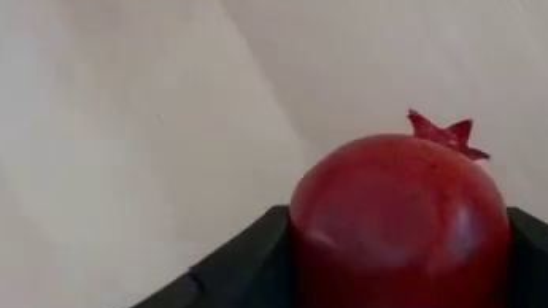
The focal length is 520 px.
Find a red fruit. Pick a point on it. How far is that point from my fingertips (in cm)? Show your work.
Where the fingertips would meet: pixel (401, 231), depth ≈ 10.9 cm
Red fruit: pixel (397, 208), depth ≈ 9.1 cm
Ahead = object depth - fingertip depth = 9.1 - 10.9 = -1.8 cm
Right of the fingertips ≈ -0.2 cm
Down from the fingertips ≈ -0.7 cm
Total distance = √(ahead² + right² + down²) = √((-1.8)² + (-0.2)² + (-0.7)²) = 1.9 cm
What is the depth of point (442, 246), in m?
0.089
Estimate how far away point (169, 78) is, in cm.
17.1
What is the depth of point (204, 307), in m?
0.064
